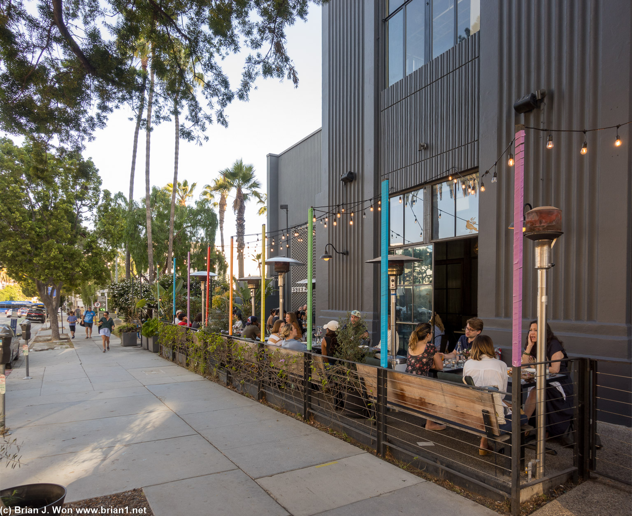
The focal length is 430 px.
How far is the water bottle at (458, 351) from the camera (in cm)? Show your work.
Endpoints: (457, 341), (459, 361)
Physical size ≈ 32.1 cm
Size in the image = √((459 − 457)² + (361 − 341)²) = 20 px
Depth = focal length × physical size / size in the image = 430 × 32.1 / 20 = 690.1 cm
